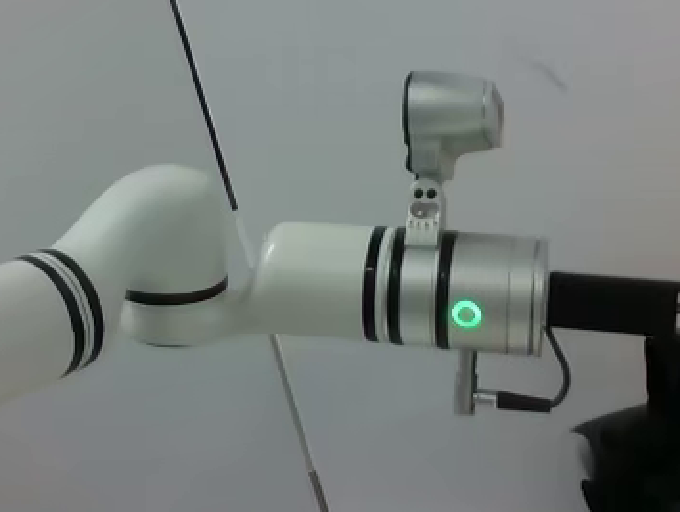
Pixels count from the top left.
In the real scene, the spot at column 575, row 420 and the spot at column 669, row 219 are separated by 5.7 in, point to point.
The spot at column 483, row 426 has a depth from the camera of 29.8 in.
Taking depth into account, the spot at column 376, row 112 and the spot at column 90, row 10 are 7.8 in apart.
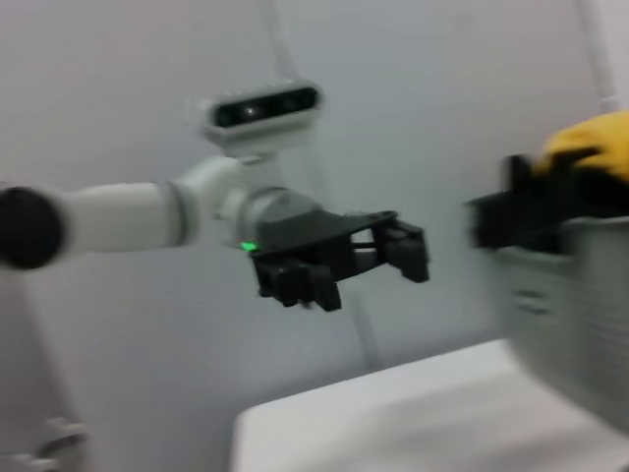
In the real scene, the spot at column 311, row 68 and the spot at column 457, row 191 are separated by 9.8 in, point to point.
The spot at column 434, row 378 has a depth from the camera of 30.4 in.
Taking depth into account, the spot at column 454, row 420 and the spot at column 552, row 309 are 6.3 in apart.
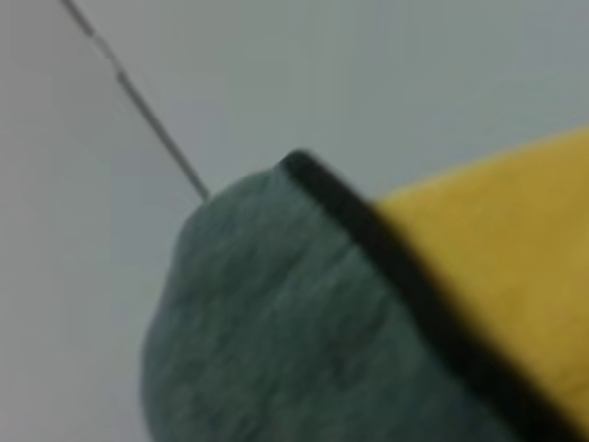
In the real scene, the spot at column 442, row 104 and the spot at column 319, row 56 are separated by 3.9 in, point to point.
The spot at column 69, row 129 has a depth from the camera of 33.0 in.
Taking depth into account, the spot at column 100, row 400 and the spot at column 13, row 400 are 2.3 in apart.
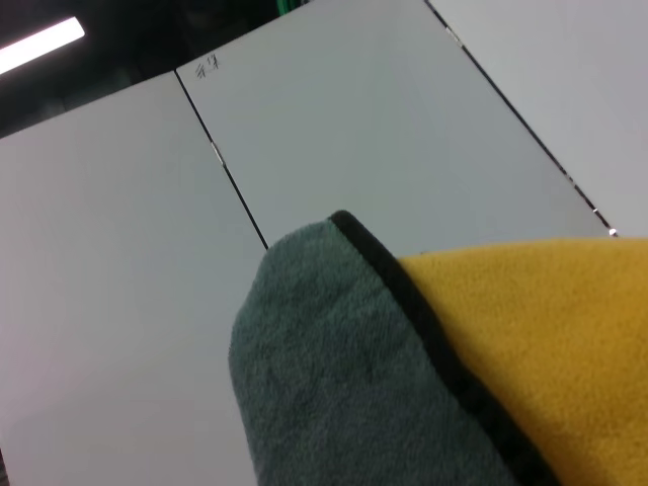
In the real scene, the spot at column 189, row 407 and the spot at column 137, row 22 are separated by 73.5 in, point to point.
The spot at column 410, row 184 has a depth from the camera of 31.3 in.
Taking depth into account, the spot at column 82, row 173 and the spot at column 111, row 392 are 12.2 in apart.
